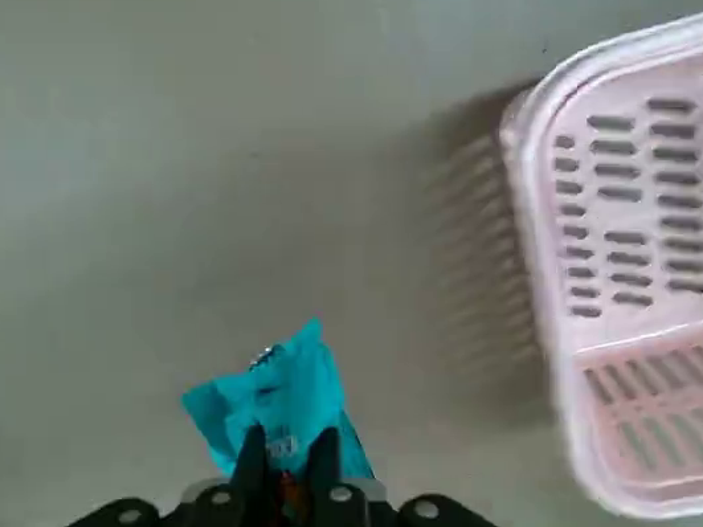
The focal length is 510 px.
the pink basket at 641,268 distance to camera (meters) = 0.421
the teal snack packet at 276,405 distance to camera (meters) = 0.148
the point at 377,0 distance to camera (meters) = 0.360
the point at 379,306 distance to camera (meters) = 0.441
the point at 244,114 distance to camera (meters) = 0.390
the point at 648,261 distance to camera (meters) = 0.419
